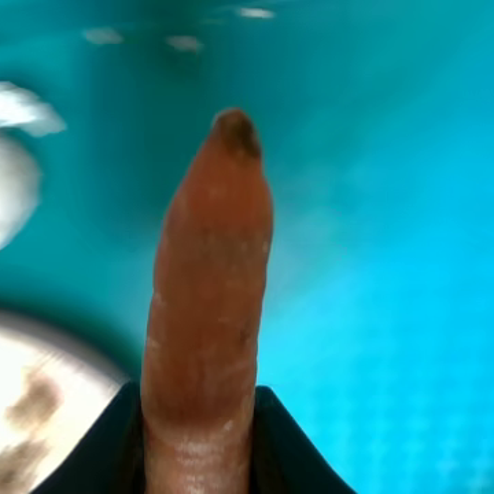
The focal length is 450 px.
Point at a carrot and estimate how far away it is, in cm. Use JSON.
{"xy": [213, 253], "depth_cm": 7.1}
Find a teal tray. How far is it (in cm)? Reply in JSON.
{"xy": [441, 109], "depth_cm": 14.0}
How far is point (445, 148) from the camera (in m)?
0.15
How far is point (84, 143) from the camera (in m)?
0.15
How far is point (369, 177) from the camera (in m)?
0.15
